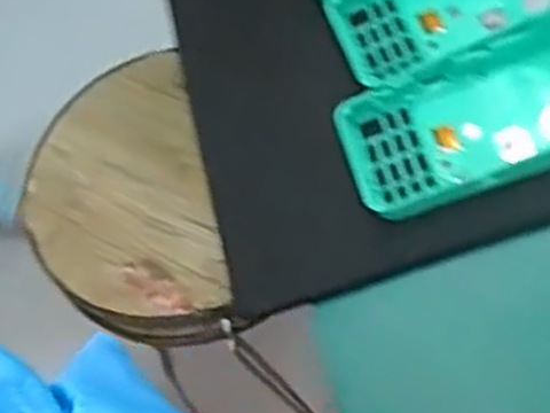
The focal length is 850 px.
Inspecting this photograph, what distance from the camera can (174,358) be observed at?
3.828 feet

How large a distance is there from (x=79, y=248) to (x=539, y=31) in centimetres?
52.1

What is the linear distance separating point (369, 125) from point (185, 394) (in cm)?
74.6

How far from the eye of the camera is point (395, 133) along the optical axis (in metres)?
0.489

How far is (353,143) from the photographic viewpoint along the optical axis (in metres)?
0.479

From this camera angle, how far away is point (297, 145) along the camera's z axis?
49.0 cm

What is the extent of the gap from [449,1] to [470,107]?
7.2 cm

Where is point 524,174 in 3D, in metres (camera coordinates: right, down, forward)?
(0.137, -0.018, 0.453)

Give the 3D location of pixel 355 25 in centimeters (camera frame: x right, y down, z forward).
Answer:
(5.1, -11.0, 52.1)

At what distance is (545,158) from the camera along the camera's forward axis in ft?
1.474

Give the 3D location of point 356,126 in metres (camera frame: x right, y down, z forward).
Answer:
(0.048, -0.046, 0.490)

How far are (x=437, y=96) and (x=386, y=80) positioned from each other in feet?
0.102

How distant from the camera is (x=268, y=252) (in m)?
0.480

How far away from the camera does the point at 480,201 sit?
1.522 ft

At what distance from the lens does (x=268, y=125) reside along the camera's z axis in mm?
499

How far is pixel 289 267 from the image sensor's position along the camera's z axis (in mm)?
473
